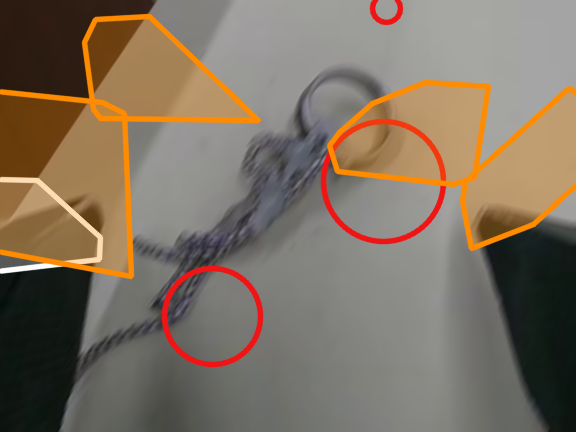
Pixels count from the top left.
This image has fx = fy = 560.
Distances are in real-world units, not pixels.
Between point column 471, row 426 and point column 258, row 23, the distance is 11.3 centimeters.
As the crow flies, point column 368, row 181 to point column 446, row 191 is 1.7 centimeters.
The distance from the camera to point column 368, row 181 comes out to 12.3 centimeters.
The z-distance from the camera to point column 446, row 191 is 12.3 centimeters.
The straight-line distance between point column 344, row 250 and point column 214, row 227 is 2.8 centimeters.
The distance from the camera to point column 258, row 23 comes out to 15.3 centimeters.
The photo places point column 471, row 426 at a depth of 9.6 centimeters.
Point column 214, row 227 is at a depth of 11.7 centimeters.
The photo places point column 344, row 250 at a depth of 11.5 centimeters.
